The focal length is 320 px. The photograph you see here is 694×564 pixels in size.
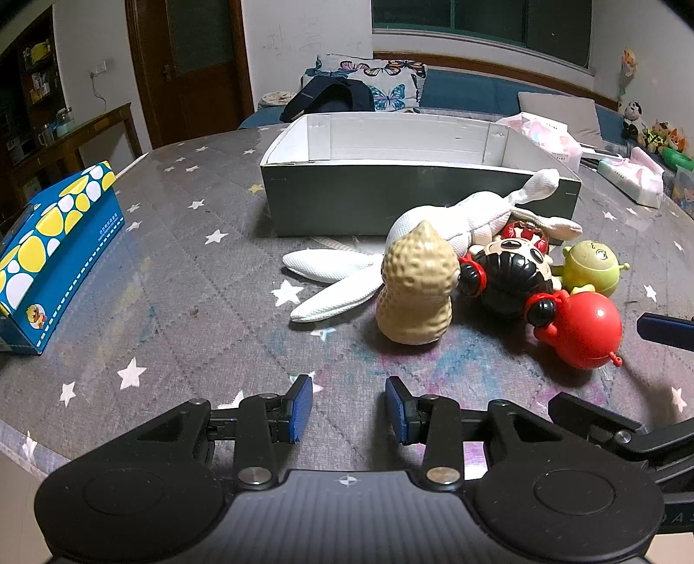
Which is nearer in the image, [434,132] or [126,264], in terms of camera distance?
[126,264]

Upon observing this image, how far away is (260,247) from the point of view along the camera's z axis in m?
0.273

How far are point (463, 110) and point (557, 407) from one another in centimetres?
199.2

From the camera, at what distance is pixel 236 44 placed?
1436 mm

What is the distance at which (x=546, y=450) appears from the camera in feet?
0.201

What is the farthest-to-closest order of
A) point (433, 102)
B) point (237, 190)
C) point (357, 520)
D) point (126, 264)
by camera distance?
point (433, 102) → point (237, 190) → point (126, 264) → point (357, 520)

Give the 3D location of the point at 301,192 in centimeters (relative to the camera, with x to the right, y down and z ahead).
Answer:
(-3.9, -9.1, 24.6)

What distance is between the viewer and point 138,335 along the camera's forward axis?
20.7 centimetres

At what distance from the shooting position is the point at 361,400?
17.1cm

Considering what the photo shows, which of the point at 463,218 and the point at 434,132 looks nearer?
the point at 463,218

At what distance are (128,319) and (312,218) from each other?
17.8 centimetres

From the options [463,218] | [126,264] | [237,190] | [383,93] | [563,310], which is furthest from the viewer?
[383,93]

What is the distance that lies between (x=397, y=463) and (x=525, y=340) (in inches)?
4.64

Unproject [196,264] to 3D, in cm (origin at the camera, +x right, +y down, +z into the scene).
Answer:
(-13.6, -3.7, 26.2)

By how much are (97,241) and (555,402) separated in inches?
17.19

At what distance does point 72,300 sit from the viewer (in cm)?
24.0

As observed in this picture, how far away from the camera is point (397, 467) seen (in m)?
0.142

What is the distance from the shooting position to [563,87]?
1630 millimetres

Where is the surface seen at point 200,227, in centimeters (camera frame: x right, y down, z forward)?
(-15.8, -8.3, 30.9)

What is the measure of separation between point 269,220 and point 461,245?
0.189 m

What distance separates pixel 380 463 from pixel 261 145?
527mm

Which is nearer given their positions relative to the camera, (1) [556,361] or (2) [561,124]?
(1) [556,361]

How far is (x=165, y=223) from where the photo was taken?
1.063ft
